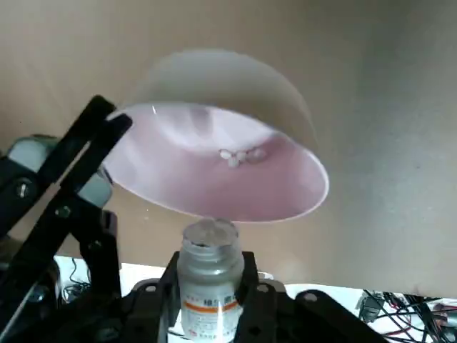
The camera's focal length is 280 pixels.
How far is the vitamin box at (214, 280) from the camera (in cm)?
12.6
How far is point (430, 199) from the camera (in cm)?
36.0
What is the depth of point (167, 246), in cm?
58.1
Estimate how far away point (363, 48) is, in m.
0.264
